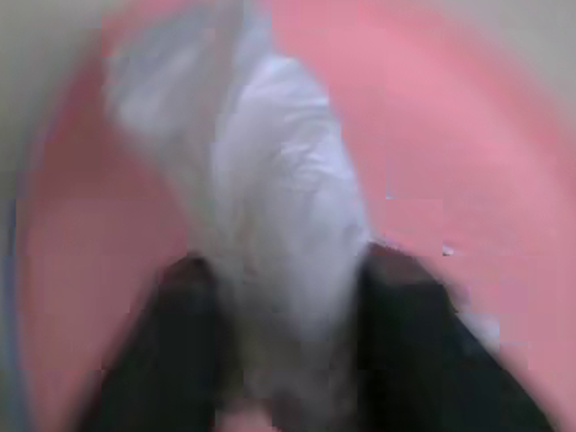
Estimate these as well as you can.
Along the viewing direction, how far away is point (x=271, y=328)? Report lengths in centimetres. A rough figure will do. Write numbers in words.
Eight centimetres
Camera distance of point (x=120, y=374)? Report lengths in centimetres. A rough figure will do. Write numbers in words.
Seven centimetres
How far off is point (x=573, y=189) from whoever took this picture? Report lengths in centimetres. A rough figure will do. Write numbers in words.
Twenty-five centimetres
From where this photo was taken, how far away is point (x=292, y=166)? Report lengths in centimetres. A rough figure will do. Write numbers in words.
Eight centimetres
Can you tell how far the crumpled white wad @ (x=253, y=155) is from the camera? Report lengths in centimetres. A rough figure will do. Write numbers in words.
Eight centimetres
